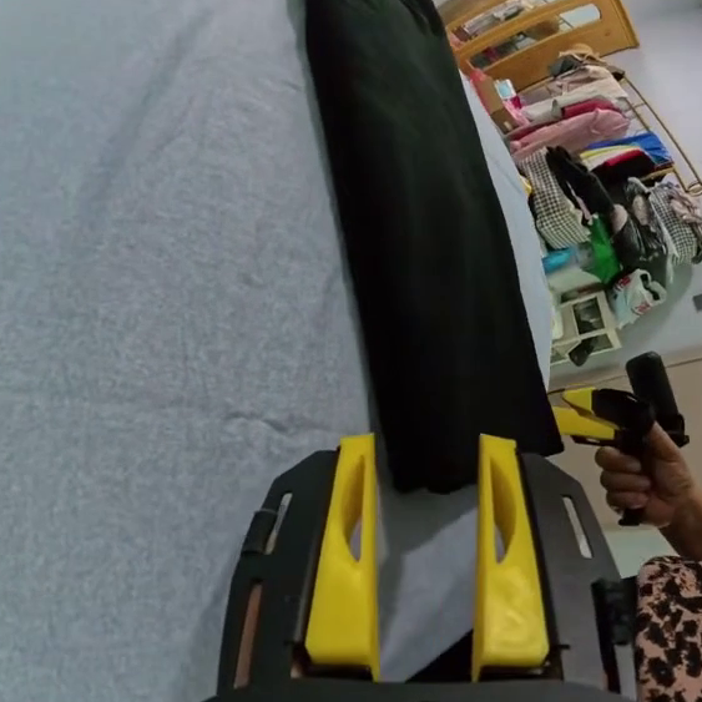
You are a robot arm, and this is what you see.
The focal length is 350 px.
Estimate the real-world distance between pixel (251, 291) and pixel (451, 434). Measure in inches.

About 5.7 in.

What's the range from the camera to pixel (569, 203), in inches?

About 55.0 in.

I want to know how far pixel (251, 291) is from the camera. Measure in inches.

About 7.6 in.

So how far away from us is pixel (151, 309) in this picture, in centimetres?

About 15.3 cm.

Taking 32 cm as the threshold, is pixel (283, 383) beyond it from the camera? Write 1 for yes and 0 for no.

0

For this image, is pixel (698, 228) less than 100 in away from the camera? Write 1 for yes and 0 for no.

1

